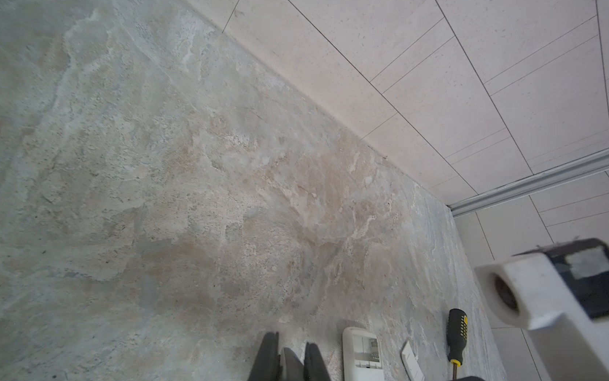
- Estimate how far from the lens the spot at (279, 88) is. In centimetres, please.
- Approximately 37.3 cm.
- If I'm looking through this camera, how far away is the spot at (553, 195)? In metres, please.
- Around 0.692 m.
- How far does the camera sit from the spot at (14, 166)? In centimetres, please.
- About 13.2 cm from the camera.
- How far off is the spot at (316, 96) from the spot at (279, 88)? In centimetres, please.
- Around 10.7 cm, point to point.
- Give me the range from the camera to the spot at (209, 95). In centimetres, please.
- It's roughly 26.7 cm from the lens.
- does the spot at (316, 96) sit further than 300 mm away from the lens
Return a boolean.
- true
